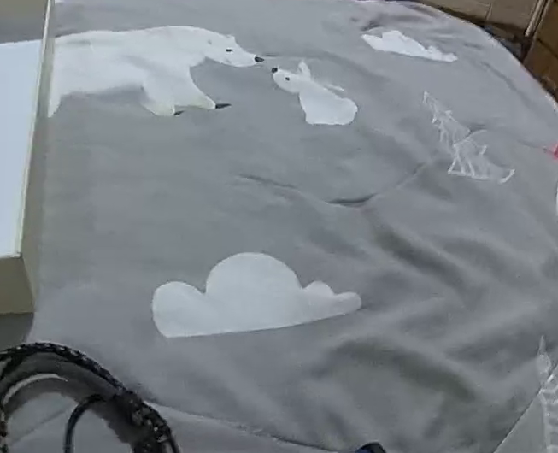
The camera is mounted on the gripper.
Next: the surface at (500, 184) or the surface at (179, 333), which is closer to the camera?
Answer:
the surface at (179, 333)
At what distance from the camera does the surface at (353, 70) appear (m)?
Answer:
~0.337m
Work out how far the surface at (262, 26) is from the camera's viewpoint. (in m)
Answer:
~0.358m
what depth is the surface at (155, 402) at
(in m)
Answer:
~0.166m
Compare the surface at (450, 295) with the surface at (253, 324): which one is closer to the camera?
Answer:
the surface at (253, 324)
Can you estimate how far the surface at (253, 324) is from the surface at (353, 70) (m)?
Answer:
~0.208m
